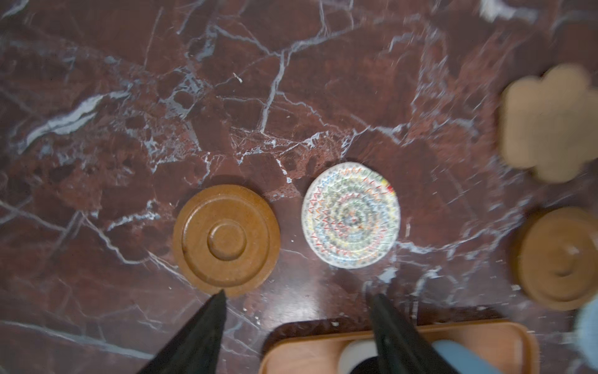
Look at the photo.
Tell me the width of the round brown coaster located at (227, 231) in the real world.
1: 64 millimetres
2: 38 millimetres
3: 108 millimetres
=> 3
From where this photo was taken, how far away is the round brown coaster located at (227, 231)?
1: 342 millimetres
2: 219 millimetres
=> 2
